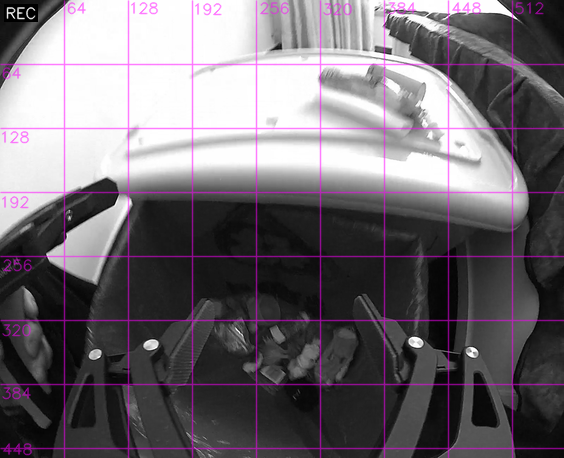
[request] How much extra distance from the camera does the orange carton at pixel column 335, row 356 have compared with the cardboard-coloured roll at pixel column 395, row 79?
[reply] 15.5 centimetres
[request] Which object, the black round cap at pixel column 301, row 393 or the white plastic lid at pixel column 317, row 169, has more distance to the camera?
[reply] the black round cap
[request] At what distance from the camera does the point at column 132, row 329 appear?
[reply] 24.5 centimetres
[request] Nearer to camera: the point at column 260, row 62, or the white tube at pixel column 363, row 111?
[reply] the white tube at pixel column 363, row 111
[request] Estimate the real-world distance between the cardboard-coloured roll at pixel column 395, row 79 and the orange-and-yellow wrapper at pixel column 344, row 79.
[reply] 7.1 centimetres
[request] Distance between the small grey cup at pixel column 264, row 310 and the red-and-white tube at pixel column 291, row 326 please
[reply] 6.5 centimetres
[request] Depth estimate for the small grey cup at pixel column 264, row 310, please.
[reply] 43.6 centimetres
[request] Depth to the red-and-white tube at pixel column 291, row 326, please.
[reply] 41.4 centimetres
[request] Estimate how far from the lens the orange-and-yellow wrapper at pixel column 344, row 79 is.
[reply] 20.1 centimetres
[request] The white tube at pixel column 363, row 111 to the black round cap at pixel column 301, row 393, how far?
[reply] 43.3 centimetres
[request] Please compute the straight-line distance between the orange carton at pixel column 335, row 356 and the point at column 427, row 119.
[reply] 38.3 centimetres
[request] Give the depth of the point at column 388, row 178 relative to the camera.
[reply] 15.1 centimetres
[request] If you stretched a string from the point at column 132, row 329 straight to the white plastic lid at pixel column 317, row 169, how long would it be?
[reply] 32.2 centimetres
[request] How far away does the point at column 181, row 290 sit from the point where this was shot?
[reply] 36.0 centimetres
